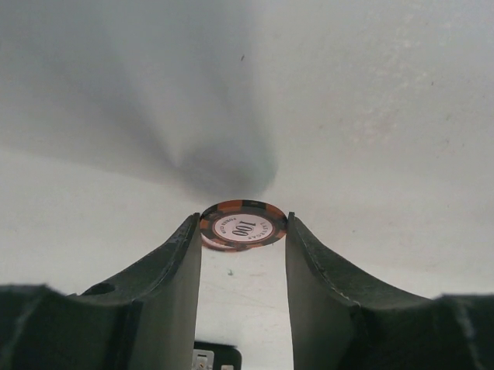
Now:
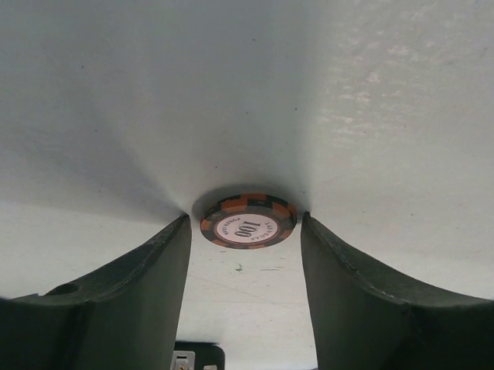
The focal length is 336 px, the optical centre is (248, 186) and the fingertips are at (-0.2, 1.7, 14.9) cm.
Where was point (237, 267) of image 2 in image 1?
[238, 267]
